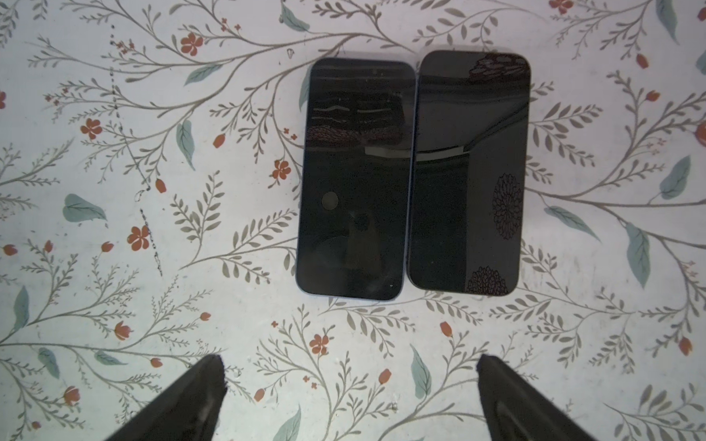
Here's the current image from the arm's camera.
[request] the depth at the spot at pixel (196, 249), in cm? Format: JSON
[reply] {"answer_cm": 18.5}
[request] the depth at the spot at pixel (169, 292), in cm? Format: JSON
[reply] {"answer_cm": 18.4}
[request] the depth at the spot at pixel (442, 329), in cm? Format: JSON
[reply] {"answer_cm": 18.1}
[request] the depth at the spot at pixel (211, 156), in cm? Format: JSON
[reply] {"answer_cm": 18.8}
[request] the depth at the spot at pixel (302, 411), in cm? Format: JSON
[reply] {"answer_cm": 18.0}
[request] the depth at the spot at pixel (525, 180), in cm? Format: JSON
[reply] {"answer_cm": 18.4}
